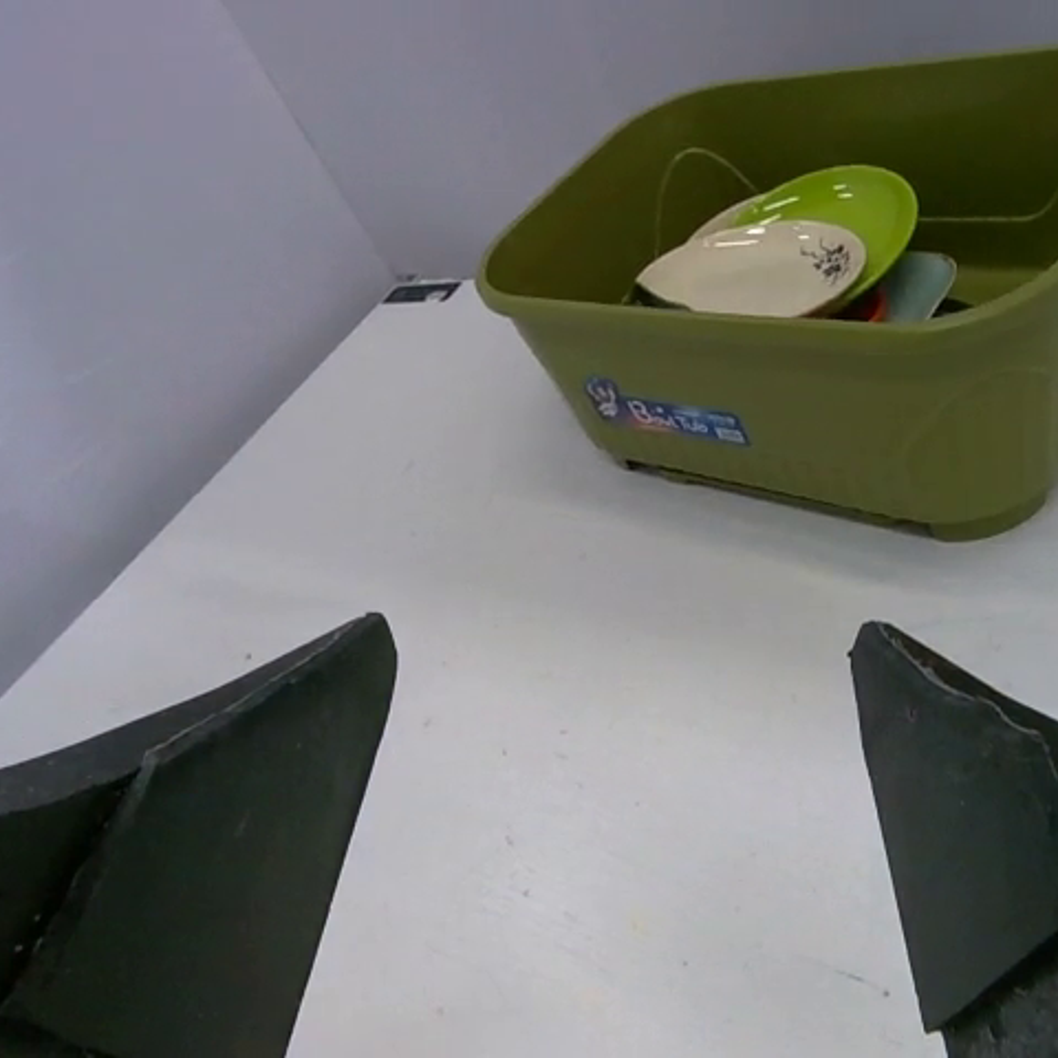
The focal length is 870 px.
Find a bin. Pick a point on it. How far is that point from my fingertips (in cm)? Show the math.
Where the fingertips would meet: at (620, 638), depth ≈ 14.9 cm
Bin: at (944, 424), depth ≈ 42.1 cm
Ahead = object depth - fingertip depth = 42.1 - 14.9 = 27.2 cm
Right of the fingertips ≈ 14.6 cm
Down from the fingertips ≈ -7.4 cm
Straight-line distance = √(ahead² + right² + down²) = √(27.2² + 14.6² + (-7.4)²) = 31.7 cm
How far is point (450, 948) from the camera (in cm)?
43.5
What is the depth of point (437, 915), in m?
0.450
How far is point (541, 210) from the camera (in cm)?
60.5
